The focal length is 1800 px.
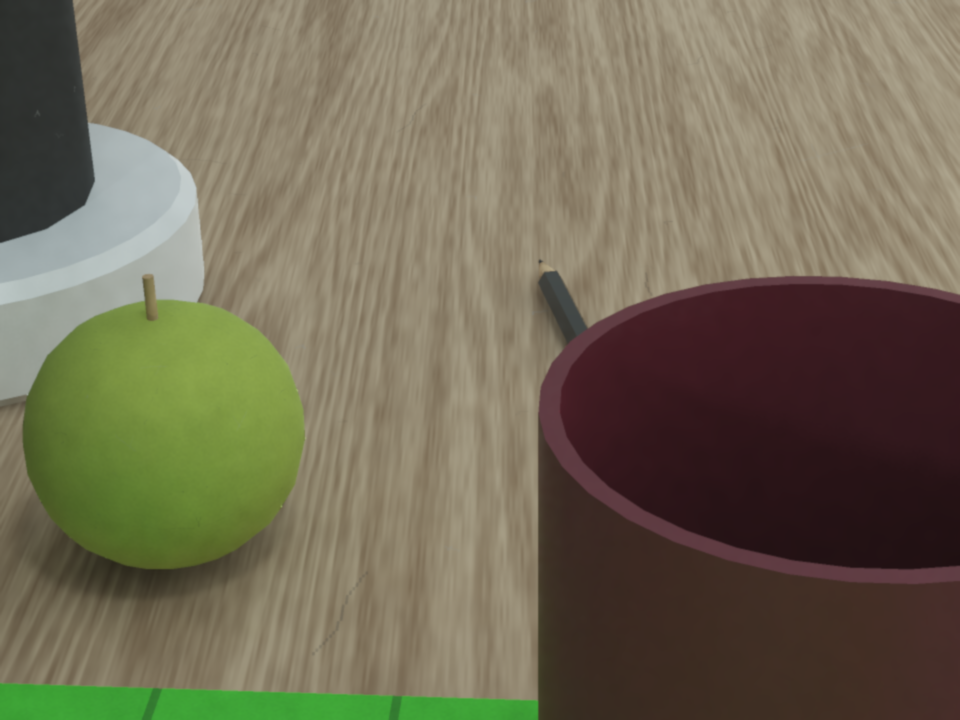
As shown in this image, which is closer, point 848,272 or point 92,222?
point 92,222

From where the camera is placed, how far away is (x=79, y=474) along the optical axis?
0.377 metres

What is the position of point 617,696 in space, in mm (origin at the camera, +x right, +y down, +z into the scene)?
(18, 45, 241)

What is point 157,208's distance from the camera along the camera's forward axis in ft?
1.651

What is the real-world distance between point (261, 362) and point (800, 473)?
0.136 meters

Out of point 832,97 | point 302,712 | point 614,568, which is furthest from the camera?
point 832,97

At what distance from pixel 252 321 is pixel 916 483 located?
26.2 centimetres

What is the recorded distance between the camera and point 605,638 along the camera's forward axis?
239 millimetres

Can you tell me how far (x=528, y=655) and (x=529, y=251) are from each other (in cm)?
20.5

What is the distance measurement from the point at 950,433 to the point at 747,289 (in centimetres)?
4.1

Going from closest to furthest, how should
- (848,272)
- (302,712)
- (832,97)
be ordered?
(302,712) < (848,272) < (832,97)

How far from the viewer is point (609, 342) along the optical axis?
27.4cm

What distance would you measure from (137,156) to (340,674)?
0.222 meters

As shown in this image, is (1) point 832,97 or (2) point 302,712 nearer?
(2) point 302,712

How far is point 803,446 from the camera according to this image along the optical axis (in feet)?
0.985

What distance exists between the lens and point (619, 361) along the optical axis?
0.278m

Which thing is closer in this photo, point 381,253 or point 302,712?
point 302,712

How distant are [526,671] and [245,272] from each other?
0.214 metres

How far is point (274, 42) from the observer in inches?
29.44

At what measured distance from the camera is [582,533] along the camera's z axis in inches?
9.32

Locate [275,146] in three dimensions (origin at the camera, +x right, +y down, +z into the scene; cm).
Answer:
(-7.3, -7.6, 64.2)

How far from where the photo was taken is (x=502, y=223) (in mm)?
578

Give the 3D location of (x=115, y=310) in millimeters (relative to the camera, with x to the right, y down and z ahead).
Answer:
(-81, -11, 398)
